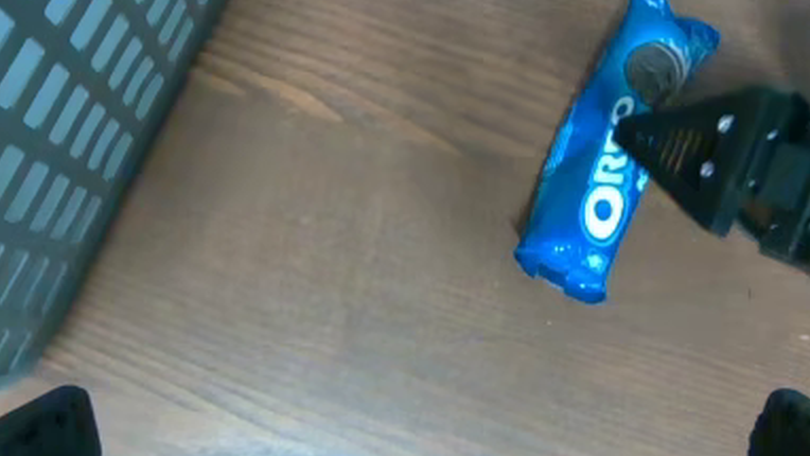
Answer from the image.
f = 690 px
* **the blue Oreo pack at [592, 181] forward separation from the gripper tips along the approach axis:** 27cm.
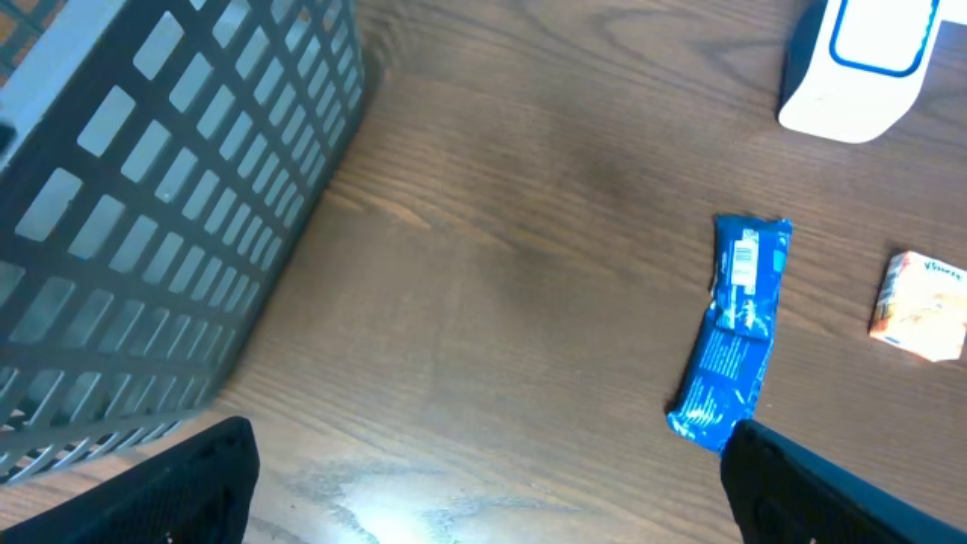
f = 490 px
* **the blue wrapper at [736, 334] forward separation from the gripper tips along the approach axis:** 25cm.
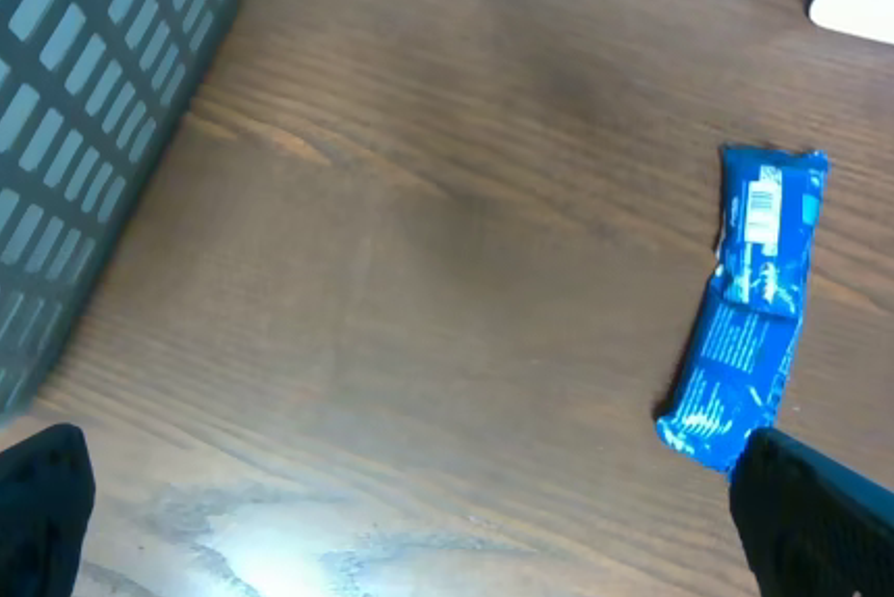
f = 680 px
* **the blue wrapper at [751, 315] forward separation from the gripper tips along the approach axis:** 24cm.
